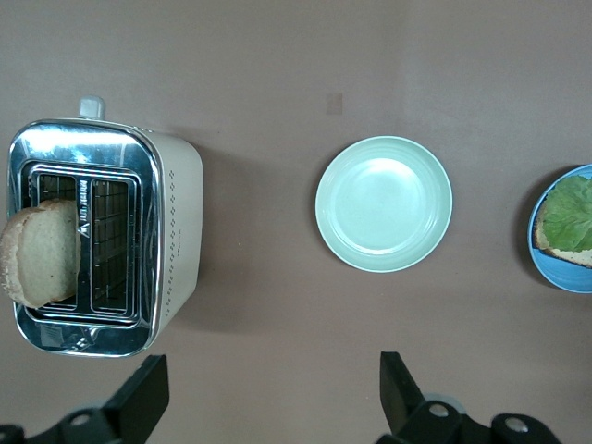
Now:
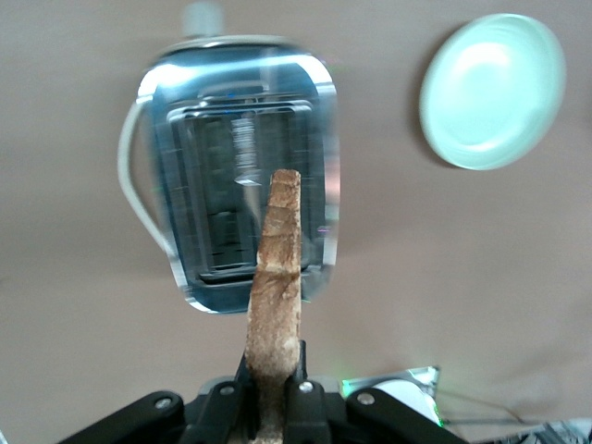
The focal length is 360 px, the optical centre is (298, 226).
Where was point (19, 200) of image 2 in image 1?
out of view
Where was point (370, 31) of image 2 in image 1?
[278, 136]
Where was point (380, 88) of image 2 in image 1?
[284, 184]
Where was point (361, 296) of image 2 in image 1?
[252, 384]
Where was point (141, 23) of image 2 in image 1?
hidden
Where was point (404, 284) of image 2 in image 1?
[300, 382]
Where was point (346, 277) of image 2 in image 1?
[238, 359]
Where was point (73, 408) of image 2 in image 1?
out of view
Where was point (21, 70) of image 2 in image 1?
out of view
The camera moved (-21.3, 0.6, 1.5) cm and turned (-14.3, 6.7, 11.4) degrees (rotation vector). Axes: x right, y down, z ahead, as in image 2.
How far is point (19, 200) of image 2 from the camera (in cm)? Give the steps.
In image 1: out of view, so can't triangulate
Depth by eye ≈ 44.7 cm
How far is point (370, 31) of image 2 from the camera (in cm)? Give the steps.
In image 1: (278, 136)
Lens distortion: small
With the camera's turn undone = (278, 136) rotated by (14.3, -6.7, -11.4) degrees = (202, 41)
Parallax in x = 202 − 370 = -168 px
Pixels from centre = 202 − 298 = -96 px
Depth = (focal length × move right − pixels from centre × move ahead) / parallax = (360 × (-21.3) − (-96) × 1.5) / (-168) = (-7668 − (-144)) / (-168) = -7524 / (-168) = 44.8 cm
